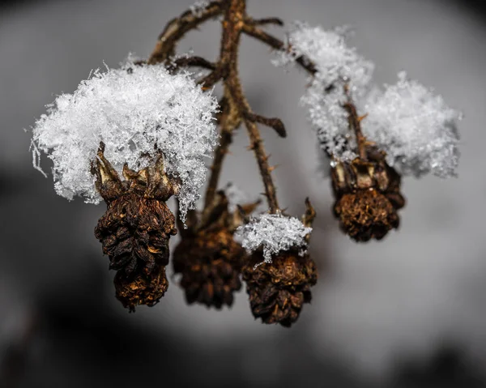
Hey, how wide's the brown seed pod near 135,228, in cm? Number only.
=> 1.0
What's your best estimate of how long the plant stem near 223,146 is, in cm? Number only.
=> 1.9
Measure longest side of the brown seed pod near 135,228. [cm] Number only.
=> 2.1
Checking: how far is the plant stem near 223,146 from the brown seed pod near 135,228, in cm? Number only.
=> 3.8
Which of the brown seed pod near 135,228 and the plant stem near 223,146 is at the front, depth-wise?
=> brown seed pod
